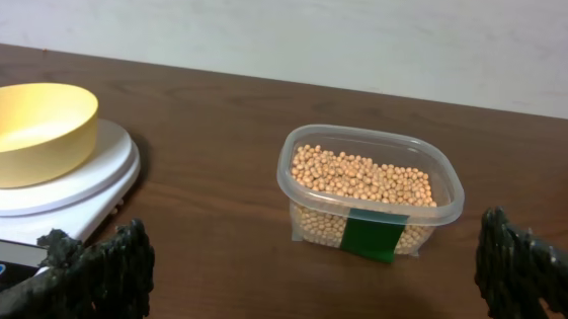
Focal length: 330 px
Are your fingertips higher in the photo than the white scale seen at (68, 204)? No.
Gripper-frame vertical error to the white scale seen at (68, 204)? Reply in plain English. The gripper should go 9.4 cm down.
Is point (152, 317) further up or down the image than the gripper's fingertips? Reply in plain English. Point (152, 317) is further down in the image.
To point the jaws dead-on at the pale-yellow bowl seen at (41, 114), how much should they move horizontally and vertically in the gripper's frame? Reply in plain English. Move 26.5 cm left and 4.5 cm down.
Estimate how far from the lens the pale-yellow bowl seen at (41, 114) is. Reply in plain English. Depth: 32.3 cm.
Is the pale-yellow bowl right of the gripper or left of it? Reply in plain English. Going by the photo, left.
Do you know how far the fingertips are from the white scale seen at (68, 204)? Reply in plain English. Something like 26.6 cm.
